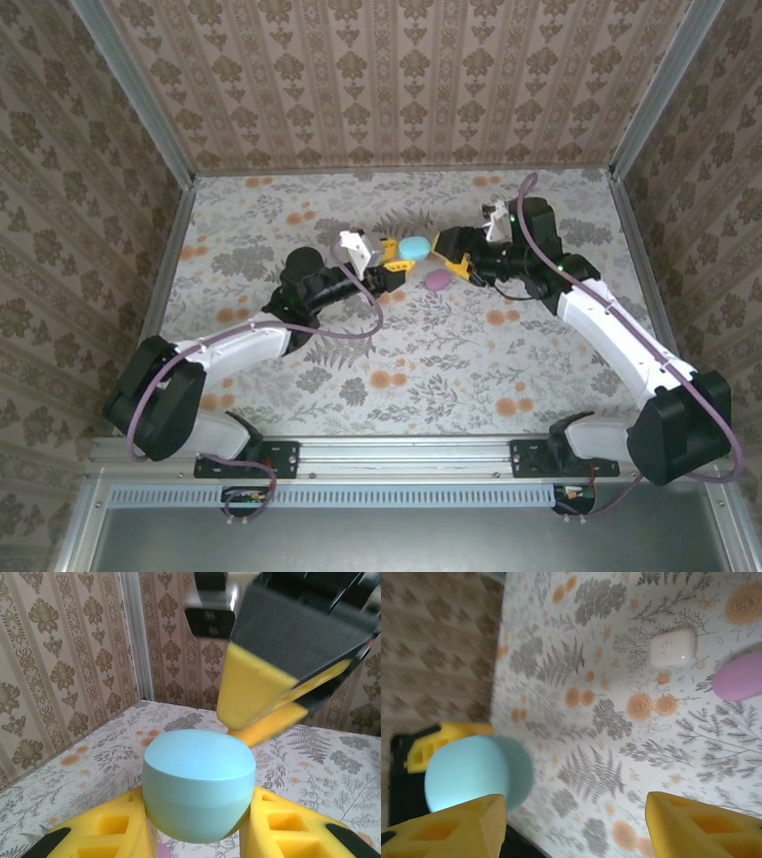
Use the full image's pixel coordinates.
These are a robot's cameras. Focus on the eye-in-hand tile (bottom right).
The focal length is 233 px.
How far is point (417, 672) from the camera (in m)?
0.638
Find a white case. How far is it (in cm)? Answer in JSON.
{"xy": [673, 647], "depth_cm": 29.3}
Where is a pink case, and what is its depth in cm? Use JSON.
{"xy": [739, 676], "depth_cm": 23.5}
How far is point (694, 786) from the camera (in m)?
0.282
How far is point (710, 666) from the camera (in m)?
0.278
